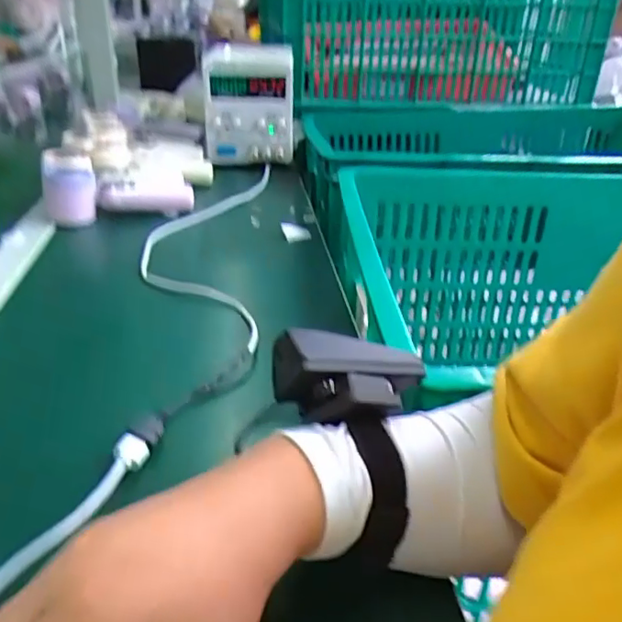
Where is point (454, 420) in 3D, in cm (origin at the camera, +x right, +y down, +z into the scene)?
(6.9, 5.3, 28.7)

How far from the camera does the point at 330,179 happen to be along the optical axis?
2.561 feet

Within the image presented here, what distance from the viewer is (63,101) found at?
1.540 meters

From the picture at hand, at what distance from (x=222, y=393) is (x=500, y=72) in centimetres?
99.3

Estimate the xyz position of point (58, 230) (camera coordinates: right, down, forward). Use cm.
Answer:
(-28.6, -9.1, 67.0)

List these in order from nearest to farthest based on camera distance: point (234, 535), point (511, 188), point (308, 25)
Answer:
point (234, 535) < point (511, 188) < point (308, 25)

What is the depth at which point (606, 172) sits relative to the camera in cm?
74.7

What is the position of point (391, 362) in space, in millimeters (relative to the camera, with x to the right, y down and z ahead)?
(38, 24, 278)

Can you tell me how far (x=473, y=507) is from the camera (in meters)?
0.262

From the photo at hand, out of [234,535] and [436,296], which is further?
[436,296]

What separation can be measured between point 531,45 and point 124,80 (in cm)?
132.0

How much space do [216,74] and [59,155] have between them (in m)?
0.275

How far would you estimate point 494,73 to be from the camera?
1147 mm

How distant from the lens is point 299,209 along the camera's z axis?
72.1 centimetres

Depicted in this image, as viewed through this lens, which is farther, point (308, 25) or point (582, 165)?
point (308, 25)

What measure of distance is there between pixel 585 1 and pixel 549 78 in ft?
0.475

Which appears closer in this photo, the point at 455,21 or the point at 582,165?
the point at 582,165

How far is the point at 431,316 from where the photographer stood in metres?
0.843

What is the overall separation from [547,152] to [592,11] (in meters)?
0.254

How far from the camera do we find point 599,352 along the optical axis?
0.212 metres

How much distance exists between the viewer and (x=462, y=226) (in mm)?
755

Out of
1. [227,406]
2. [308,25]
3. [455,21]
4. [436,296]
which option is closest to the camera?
[227,406]

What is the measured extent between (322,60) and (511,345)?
721 mm
